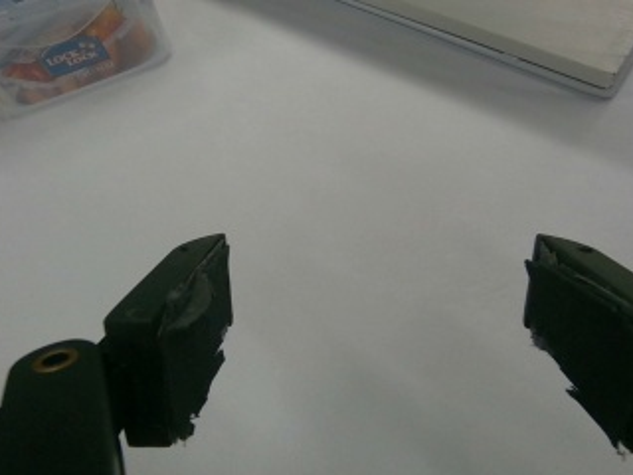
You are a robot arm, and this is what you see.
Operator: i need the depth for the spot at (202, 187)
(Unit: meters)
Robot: 0.228m
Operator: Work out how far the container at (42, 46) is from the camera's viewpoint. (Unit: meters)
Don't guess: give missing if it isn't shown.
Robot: 0.243m
